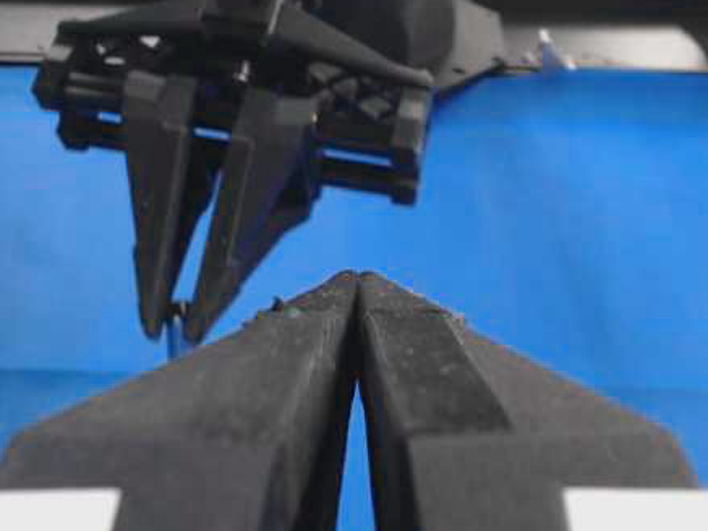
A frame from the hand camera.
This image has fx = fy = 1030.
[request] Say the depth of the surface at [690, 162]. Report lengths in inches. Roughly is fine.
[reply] Roughly 27 inches from the viewpoint.
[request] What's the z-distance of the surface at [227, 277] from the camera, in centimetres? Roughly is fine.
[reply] 31 centimetres or so.
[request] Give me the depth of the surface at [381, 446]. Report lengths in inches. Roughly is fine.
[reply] 3 inches, roughly.
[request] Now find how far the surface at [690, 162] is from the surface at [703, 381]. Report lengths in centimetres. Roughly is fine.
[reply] That's roughly 21 centimetres.
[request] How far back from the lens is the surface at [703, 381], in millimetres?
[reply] 516 millimetres, roughly.
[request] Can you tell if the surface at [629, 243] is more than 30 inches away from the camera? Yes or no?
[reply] No
